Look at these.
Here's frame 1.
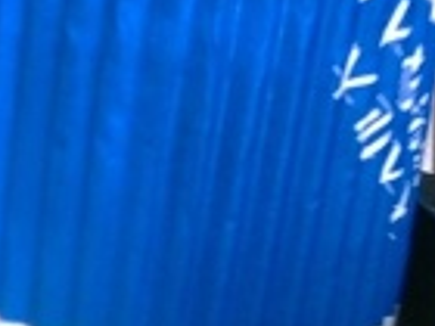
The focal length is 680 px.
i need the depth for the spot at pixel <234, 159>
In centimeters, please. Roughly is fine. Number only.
6
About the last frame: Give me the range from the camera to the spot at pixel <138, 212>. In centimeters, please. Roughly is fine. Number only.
6
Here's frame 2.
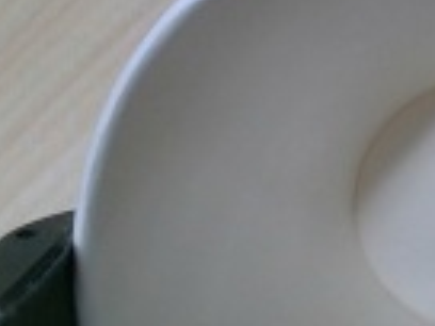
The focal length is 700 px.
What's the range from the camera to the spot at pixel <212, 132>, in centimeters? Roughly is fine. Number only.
9
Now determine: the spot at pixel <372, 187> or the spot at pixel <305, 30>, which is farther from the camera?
spot at pixel <372, 187>
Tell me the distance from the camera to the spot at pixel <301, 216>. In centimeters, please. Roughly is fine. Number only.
12
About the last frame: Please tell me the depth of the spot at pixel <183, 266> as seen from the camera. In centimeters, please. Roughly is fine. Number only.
9
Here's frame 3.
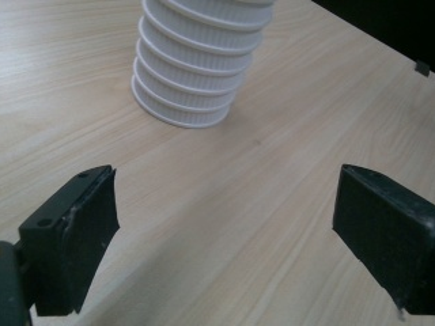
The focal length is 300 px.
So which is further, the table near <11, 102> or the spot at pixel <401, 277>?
table near <11, 102>
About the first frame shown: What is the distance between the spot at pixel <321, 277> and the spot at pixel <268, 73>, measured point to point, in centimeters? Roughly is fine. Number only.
2
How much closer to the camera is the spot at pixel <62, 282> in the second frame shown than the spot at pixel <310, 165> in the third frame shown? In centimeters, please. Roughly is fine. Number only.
15
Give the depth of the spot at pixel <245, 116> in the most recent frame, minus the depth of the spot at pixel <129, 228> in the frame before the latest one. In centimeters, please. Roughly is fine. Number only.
16
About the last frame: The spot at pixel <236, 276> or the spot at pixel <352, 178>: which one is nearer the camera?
spot at pixel <352, 178>
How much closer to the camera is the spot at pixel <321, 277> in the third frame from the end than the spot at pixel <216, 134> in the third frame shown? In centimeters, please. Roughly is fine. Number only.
15
